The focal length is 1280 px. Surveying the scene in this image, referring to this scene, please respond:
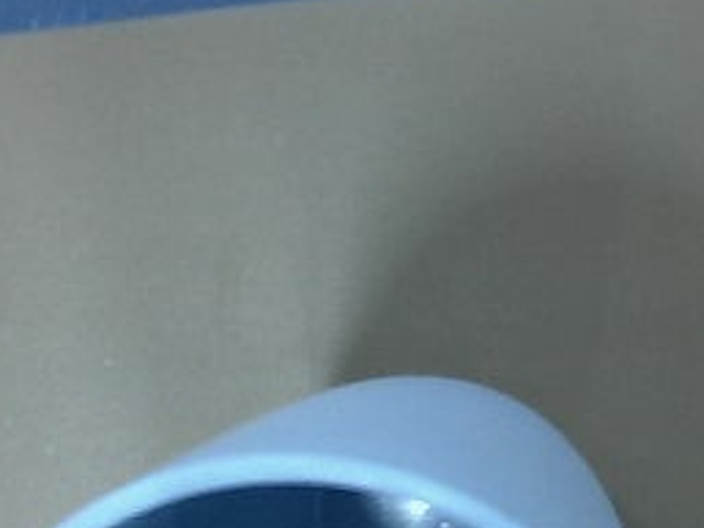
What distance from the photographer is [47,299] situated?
0.25 m

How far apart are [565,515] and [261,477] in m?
0.04

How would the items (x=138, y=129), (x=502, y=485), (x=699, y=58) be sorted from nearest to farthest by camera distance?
(x=502, y=485), (x=699, y=58), (x=138, y=129)

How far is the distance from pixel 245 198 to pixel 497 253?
0.05 metres

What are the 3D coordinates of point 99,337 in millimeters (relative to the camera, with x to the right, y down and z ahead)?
(-46, 14, 247)

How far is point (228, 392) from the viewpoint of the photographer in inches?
9.55

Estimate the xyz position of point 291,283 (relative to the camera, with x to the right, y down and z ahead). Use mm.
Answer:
(-11, 4, 238)

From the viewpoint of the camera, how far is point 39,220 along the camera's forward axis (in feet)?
0.81

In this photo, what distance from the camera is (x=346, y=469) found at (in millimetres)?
133

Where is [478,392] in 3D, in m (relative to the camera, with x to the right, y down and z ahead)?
(0.022, 0.022, 0.222)

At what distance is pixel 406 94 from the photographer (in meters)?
0.23

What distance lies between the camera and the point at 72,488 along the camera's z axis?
9.87 inches

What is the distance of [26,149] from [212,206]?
0.114 feet

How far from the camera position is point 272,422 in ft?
0.57

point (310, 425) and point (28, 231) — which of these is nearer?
point (310, 425)

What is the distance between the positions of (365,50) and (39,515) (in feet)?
0.35

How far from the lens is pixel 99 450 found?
0.25 meters

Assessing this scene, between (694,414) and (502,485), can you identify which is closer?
(502,485)

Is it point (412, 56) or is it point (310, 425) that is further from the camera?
point (412, 56)

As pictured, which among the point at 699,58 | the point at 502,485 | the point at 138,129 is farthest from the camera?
the point at 138,129

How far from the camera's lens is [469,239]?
0.759 ft

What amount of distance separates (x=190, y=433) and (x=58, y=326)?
0.03 metres

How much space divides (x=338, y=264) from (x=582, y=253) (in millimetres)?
44
